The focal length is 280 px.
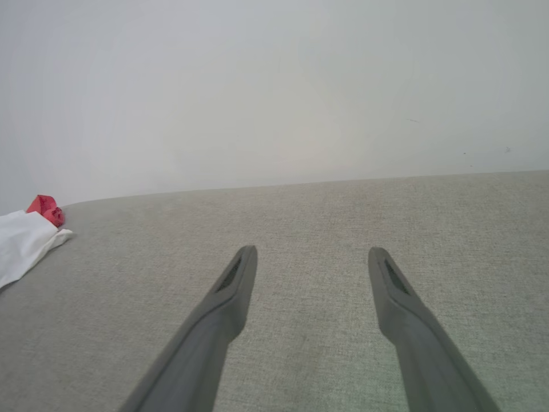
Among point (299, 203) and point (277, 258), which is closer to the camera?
point (277, 258)

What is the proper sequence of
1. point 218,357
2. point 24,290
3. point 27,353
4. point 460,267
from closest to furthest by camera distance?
1. point 218,357
2. point 460,267
3. point 27,353
4. point 24,290

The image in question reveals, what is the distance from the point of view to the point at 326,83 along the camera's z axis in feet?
1.44

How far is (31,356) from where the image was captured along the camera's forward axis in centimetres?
22.8

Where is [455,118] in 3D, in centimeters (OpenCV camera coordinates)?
(28.1, -13.6, 40.7)

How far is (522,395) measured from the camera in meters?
0.11

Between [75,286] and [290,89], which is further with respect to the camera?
[290,89]

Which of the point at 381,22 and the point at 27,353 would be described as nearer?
the point at 27,353

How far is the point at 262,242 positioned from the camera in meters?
0.27

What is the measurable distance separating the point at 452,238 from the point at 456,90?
0.30m

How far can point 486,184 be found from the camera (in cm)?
26.4

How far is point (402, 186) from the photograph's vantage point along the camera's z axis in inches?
11.85

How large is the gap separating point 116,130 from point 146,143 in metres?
0.07

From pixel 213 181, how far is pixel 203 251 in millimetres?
338

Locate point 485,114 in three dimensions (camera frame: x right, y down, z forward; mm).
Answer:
(320, -140, 390)

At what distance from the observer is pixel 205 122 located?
0.54 meters

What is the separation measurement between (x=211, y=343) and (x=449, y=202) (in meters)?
0.26

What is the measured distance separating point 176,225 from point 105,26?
15.60 inches

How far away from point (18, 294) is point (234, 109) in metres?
0.38

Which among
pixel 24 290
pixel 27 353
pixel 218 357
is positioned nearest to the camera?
pixel 218 357

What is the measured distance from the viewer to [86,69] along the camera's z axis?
1.812 ft

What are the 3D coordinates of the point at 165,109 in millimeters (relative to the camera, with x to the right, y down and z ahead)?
(-202, -181, 549)

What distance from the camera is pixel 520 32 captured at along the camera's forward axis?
32.6 centimetres
